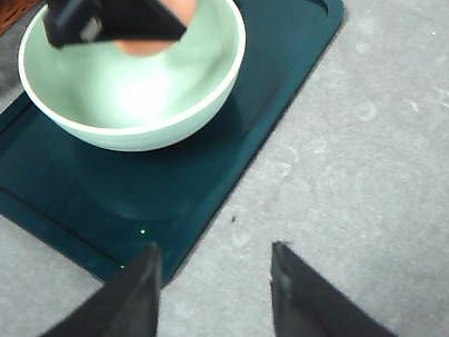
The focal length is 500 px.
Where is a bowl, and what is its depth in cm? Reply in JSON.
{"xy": [119, 101], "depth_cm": 33.9}
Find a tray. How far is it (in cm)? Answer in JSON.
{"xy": [95, 202], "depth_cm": 30.9}
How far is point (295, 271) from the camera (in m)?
0.107
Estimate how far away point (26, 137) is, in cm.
33.8
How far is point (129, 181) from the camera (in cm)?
31.6
